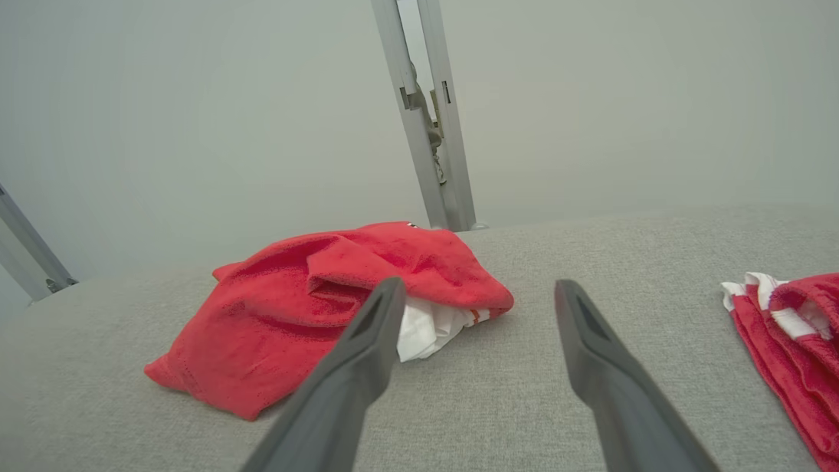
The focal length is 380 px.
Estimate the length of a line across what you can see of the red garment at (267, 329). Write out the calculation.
Real size ~ 25.0 cm
Edge pixels: (151, 378), (466, 246)
Size in the image = sqrt((466 - 151)**2 + (378 - 246)**2) = 342 px
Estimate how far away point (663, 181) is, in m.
0.69
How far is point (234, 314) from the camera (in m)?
0.24
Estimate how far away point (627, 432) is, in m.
0.07
